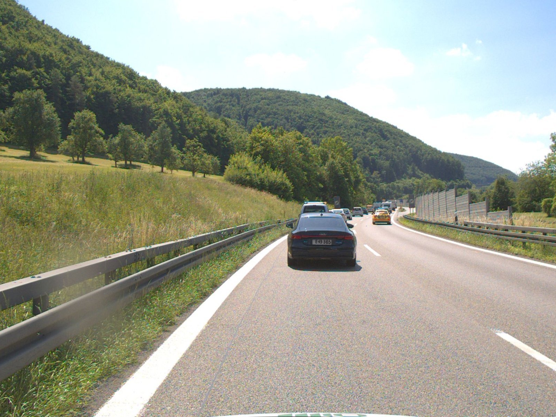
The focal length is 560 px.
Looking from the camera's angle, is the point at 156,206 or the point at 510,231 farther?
the point at 156,206

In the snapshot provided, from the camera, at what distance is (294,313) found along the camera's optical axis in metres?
8.35

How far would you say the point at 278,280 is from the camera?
12147 mm

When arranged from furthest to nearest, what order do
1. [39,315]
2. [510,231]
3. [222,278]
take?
[510,231]
[222,278]
[39,315]

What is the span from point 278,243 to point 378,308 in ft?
55.0

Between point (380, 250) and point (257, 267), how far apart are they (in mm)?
7811

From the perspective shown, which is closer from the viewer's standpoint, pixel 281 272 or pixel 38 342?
pixel 38 342

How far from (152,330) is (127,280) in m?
1.32

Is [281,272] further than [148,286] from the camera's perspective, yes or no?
Yes

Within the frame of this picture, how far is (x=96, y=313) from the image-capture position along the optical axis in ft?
18.2

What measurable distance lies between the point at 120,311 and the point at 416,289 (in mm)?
6806

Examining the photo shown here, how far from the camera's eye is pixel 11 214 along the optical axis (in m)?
15.9

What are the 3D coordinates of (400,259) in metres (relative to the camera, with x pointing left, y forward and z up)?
(-3.83, 17.45, -1.52)

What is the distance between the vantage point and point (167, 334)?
22.8 feet

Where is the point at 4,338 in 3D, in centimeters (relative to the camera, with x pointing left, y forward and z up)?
(176, 367, -80)

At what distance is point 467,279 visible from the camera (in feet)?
41.1

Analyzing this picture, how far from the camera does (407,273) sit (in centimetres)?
1373

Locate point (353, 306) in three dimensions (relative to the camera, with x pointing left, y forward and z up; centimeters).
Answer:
(-121, 897, -149)

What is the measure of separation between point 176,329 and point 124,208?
51.7ft

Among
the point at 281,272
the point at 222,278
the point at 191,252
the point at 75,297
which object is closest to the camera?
the point at 75,297

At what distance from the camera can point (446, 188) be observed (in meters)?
44.4

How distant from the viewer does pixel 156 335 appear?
645cm

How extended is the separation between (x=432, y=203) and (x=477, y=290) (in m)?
43.1
